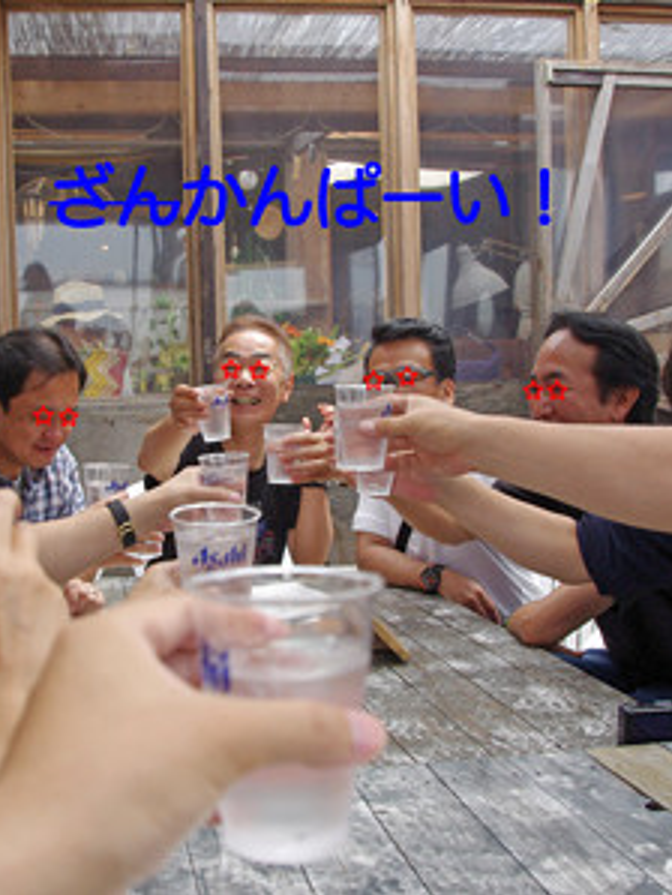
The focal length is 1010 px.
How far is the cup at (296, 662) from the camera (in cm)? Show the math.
Edge pixels: (283, 566), (283, 864)
Real span: about 12.6 cm
Span in pixels = 864 - 566 = 298 px
Depth = focal length * real span / span in pixels = 1010 * 12.6 / 298 = 42.7 cm
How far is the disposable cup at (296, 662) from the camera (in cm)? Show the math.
Edge pixels: (283, 566), (283, 864)
Real span: about 12.6 cm
Span in pixels = 864 - 566 = 298 px
Depth = focal length * real span / span in pixels = 1010 * 12.6 / 298 = 42.7 cm
